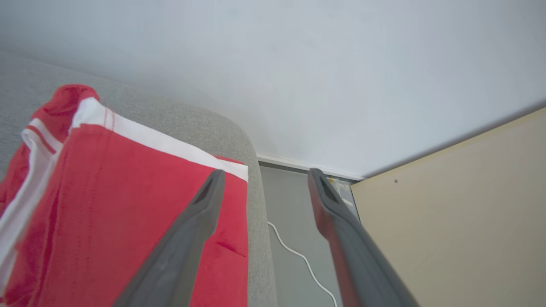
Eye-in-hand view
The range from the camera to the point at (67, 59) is 11.9 inches.
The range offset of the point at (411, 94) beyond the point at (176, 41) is 5.4 inches.
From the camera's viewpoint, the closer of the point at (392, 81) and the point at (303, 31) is the point at (303, 31).
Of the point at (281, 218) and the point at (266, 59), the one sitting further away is the point at (281, 218).
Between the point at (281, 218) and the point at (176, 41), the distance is 20.2 inches.
